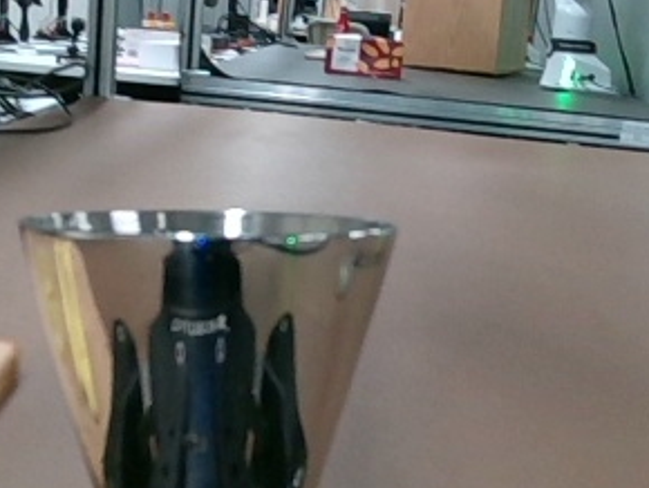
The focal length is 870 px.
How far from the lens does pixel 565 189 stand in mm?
972

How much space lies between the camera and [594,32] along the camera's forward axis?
252.7cm

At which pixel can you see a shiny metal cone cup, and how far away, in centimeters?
(202, 327), 10.3 centimeters

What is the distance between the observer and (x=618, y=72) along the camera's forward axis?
2.54 meters

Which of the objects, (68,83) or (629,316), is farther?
(68,83)

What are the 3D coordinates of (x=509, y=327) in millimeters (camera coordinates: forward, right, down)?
(504, 104, 47)

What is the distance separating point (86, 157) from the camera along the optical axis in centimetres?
88.0

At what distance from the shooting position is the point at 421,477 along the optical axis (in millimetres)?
331

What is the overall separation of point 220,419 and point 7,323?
35.5 cm

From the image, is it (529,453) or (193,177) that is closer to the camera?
(529,453)

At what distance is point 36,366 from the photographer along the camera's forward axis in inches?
15.20

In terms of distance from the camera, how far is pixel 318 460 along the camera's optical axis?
4.63 inches

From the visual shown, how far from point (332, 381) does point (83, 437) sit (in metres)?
0.03

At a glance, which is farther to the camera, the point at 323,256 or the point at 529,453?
the point at 529,453

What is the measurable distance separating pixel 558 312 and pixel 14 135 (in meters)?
0.67

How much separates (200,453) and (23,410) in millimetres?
263

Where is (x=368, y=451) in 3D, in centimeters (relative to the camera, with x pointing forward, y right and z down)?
(34.7, 1.7, 8.1)

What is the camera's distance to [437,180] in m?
0.94
